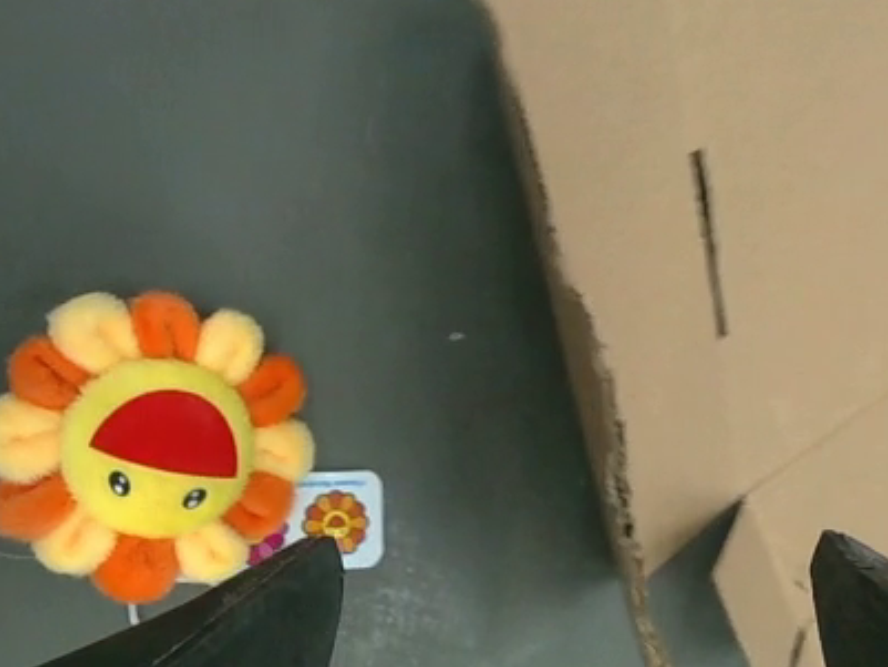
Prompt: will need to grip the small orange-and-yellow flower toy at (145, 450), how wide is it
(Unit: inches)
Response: 2.6

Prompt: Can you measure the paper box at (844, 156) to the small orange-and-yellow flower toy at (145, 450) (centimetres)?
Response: 24.1

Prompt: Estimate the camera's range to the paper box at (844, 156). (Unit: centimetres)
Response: 29.8

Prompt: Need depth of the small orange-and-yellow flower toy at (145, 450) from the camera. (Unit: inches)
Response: 7.3

